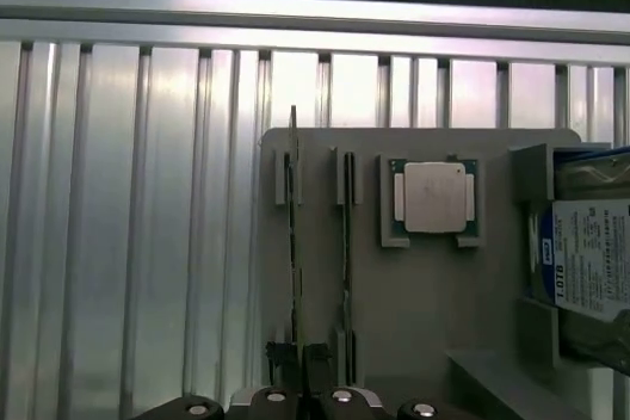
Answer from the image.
The square silver processor chip @ [437, 204] is approximately 4.2 centimetres in width.
Seen from the camera, the square silver processor chip @ [437, 204] lies at a depth of 28.5 centimetres.
